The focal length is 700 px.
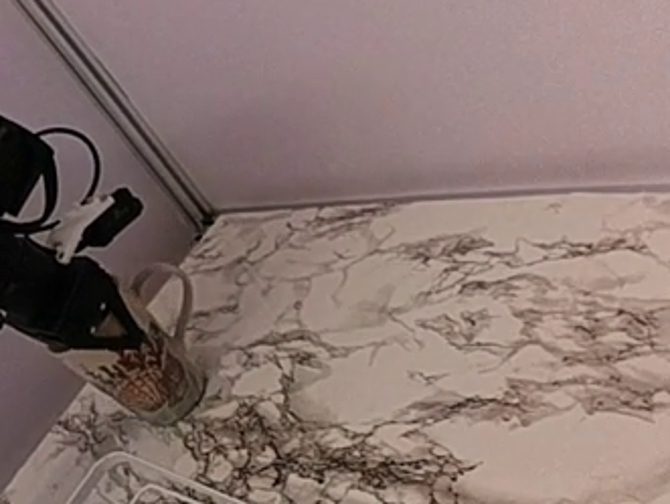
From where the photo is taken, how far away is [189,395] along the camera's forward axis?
2.082 feet

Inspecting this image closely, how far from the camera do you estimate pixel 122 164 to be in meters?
0.917

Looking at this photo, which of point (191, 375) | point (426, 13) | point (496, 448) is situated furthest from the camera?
point (191, 375)

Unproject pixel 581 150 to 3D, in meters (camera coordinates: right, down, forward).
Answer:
(0.223, -0.091, 0.600)

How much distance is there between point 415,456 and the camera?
1.576 feet

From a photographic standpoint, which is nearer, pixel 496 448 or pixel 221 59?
pixel 496 448

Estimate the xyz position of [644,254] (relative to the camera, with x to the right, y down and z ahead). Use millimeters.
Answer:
(244, -2, 515)

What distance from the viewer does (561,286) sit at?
0.536 m

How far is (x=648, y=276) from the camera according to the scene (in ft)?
1.629

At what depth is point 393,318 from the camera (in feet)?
1.987

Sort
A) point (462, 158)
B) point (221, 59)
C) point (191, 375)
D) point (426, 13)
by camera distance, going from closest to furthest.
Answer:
point (426, 13) → point (191, 375) → point (462, 158) → point (221, 59)

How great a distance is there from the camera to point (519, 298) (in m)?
0.548

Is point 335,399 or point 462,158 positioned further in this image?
point 462,158

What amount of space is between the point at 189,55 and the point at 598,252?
49.6 cm

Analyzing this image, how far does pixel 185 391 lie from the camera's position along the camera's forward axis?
2.069 ft

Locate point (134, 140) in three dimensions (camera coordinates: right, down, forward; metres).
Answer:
(-0.271, -0.156, 0.923)

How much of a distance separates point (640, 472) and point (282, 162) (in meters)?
0.567

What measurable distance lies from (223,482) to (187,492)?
3.7cm

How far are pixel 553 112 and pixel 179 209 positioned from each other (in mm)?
573

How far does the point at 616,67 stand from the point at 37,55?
681mm

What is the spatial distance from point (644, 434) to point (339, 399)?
25.0 cm

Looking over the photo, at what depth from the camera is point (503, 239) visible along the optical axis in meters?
0.612

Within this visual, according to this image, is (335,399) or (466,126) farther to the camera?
(466,126)
